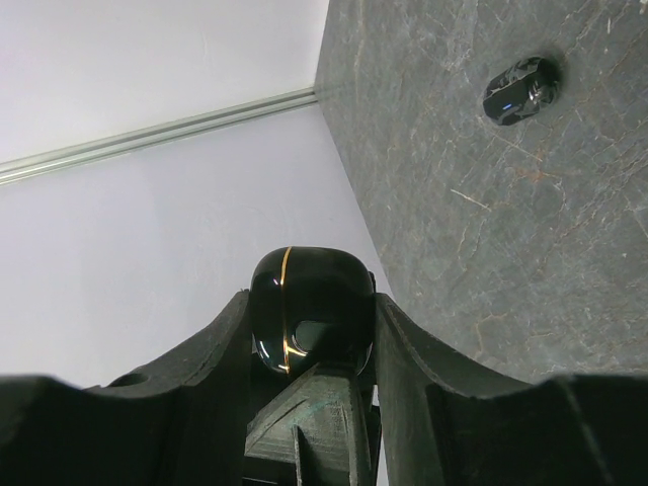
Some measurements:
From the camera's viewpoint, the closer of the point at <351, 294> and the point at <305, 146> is the point at <351, 294>.
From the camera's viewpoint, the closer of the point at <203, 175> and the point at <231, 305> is the point at <231, 305>.
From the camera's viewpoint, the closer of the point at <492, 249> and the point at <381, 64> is the point at <492, 249>.
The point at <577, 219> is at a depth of 11.8 inches.
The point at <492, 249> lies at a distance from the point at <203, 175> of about 25.2 inches.
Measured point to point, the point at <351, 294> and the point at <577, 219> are 9.9 inches apart.
